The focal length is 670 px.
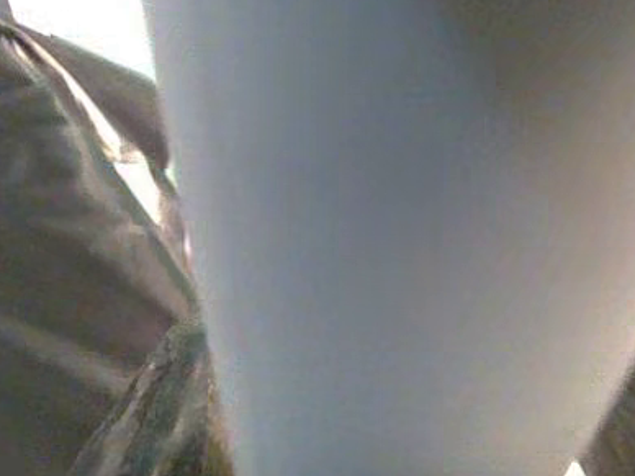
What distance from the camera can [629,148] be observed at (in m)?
0.04

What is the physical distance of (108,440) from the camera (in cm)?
6.5

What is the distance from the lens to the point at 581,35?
40 millimetres

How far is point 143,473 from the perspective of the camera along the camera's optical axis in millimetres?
60

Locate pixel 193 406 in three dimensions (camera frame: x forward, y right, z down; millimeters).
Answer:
(65, -12, 16)

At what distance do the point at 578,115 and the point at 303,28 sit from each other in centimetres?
1.9

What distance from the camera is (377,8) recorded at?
38 mm

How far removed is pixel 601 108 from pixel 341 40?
1.8cm

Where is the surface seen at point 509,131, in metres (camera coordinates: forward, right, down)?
(0.043, 0.013, -0.007)

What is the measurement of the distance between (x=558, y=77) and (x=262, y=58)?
0.02m

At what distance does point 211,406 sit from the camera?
0.07 m

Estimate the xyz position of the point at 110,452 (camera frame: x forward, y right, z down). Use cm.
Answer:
(6.3, -1.9, 2.0)

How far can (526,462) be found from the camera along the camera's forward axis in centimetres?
6.2

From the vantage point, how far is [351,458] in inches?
2.25

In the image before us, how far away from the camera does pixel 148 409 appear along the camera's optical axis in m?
0.07
